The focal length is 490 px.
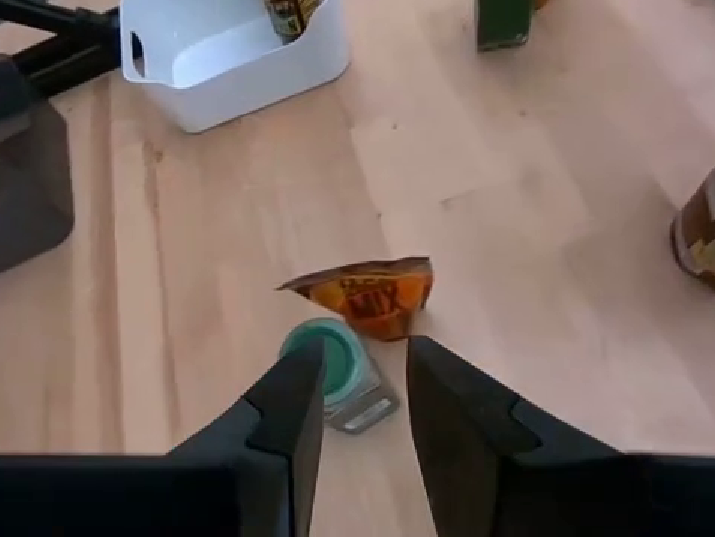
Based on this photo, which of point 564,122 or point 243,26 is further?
point 243,26

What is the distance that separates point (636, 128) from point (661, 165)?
1.40 inches

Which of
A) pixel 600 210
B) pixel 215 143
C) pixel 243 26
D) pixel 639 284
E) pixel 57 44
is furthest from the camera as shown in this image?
pixel 57 44

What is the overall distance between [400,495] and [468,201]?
0.212 m

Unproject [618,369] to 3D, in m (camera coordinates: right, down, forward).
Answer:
(0.158, 0.062, 0.308)

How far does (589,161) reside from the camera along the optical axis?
36.7cm

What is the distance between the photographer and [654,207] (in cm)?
34.4

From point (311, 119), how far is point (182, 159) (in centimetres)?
13.0

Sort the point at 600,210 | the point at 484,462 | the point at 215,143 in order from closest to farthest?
the point at 484,462, the point at 600,210, the point at 215,143

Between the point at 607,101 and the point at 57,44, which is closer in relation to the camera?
the point at 607,101

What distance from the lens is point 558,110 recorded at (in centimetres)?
39.0

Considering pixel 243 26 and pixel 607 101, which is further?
pixel 243 26

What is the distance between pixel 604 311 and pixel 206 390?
0.921ft

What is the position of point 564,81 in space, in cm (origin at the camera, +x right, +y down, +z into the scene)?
(16.3, -14.8, 39.9)

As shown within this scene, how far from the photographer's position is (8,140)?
0.514 m

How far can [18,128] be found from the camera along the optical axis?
51.3 centimetres

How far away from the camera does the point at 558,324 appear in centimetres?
32.6

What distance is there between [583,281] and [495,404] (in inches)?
11.42

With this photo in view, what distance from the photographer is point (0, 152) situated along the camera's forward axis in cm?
51.0

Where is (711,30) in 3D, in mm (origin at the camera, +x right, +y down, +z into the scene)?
(266, -180, 389)

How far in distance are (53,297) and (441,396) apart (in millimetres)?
448

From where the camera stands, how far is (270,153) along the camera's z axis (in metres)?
0.433

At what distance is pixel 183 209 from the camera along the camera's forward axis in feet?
1.407
